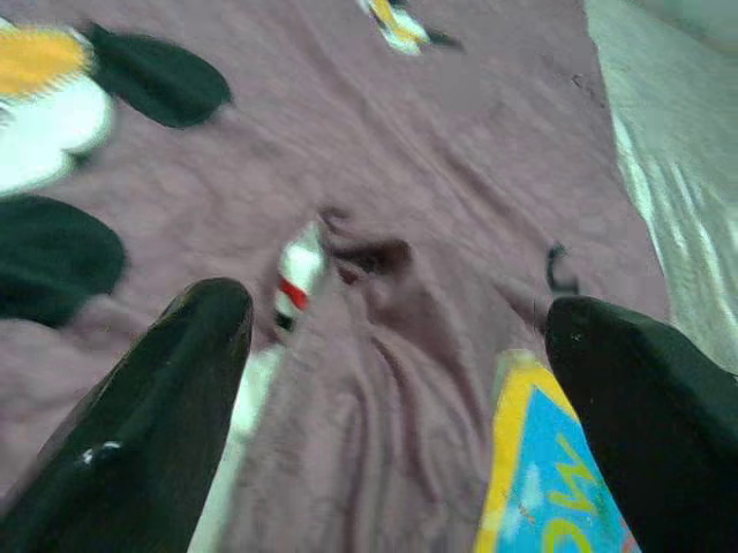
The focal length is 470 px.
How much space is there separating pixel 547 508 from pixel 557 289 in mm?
140

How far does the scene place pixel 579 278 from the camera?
312mm

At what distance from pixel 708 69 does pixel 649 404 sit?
121.6 centimetres

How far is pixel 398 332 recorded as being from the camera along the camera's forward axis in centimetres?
19.3

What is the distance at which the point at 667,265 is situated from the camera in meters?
0.44

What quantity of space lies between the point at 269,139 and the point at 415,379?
196 mm

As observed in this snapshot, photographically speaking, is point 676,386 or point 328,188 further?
point 328,188

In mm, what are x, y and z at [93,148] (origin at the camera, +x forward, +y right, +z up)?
(252, -149, 69)

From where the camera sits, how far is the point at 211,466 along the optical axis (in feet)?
0.27

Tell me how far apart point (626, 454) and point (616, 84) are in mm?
776

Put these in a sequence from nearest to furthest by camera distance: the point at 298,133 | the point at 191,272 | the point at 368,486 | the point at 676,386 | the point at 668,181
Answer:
1. the point at 676,386
2. the point at 368,486
3. the point at 191,272
4. the point at 298,133
5. the point at 668,181

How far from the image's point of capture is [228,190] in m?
0.27

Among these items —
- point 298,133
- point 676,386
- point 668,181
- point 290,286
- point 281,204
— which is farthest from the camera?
point 668,181

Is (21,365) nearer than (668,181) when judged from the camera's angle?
Yes

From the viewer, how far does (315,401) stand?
0.15 meters

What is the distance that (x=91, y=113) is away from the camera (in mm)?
266

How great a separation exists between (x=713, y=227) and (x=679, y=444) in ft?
1.92

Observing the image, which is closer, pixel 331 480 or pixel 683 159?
pixel 331 480

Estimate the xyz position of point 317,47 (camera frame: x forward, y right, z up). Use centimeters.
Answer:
(39.6, -4.4, 19.3)

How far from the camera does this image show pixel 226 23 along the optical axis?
37.4 cm

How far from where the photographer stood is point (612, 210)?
0.38 m

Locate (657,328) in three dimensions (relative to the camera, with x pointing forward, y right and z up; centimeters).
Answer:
(7.6, 4.7, -0.9)

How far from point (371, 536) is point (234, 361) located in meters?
0.09
